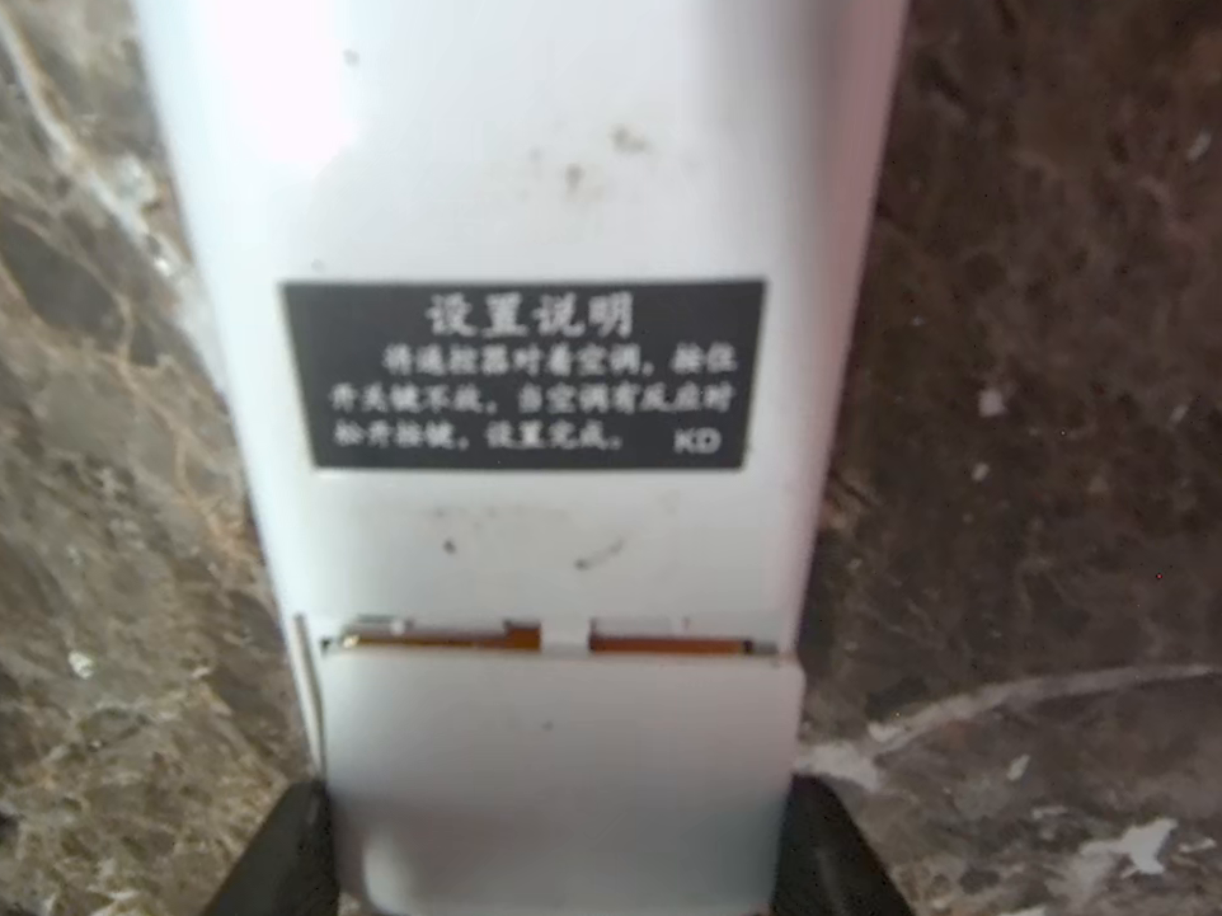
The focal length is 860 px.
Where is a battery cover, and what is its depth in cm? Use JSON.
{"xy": [558, 742], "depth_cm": 8.5}
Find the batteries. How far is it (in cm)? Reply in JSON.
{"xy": [437, 640], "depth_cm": 8.4}
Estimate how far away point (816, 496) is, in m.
0.077
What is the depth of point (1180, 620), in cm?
10.3
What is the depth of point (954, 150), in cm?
8.0
